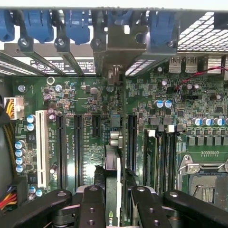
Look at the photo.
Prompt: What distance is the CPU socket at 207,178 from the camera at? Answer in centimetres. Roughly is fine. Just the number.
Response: 23

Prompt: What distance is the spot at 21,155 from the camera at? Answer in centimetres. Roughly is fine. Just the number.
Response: 20

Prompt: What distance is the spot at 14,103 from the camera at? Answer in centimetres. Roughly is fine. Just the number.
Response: 18

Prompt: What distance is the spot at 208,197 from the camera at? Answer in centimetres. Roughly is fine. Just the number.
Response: 23

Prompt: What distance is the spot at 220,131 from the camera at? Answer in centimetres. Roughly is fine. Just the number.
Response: 23

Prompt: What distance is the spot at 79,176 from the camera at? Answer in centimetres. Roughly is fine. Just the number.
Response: 22

